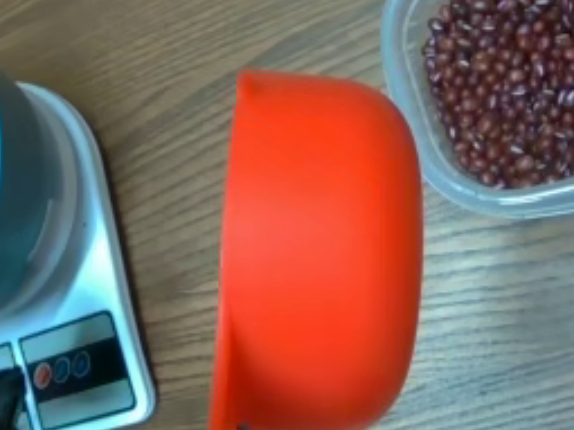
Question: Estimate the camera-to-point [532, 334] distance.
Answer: 33.3 cm.

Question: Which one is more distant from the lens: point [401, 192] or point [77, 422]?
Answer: Point [77, 422].

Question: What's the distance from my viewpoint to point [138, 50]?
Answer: 43.3 cm.

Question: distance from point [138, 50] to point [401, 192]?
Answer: 36.6 cm.

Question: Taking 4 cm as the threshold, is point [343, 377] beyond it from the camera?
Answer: Yes.

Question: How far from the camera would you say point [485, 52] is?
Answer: 30.9 cm.

